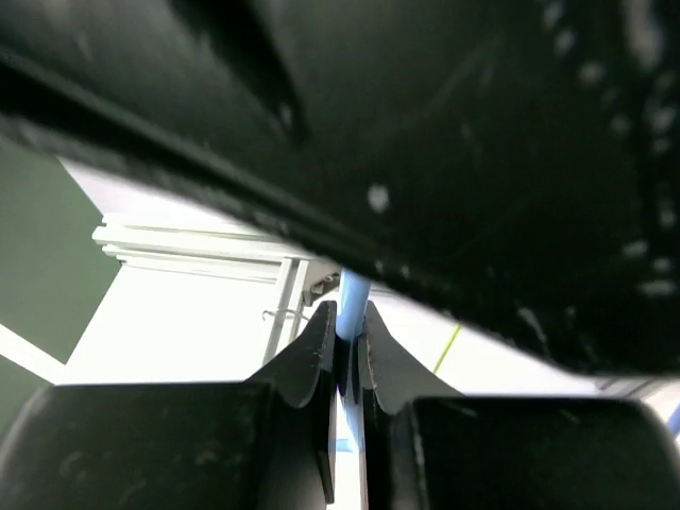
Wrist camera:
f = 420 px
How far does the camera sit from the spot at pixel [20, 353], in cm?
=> Around 170.0 cm
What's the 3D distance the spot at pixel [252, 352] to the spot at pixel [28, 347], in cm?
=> Around 155.1 cm
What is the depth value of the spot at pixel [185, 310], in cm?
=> Around 78.2 cm
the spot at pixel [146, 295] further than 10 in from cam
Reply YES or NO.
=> YES
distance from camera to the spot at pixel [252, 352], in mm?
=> Around 726 mm
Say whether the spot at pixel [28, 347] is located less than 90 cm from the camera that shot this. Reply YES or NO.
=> NO
